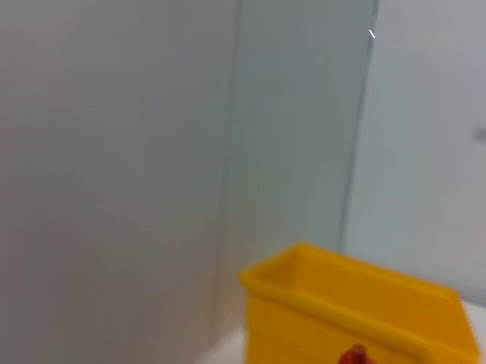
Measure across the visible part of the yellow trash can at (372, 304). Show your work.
Real size ≈ 21.9 cm
Opposite edges: (247, 304), (461, 304)
Apparent size = 461 - 247 = 214 px
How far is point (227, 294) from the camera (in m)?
0.546
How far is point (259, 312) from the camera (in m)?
0.464
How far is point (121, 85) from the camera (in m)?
0.356
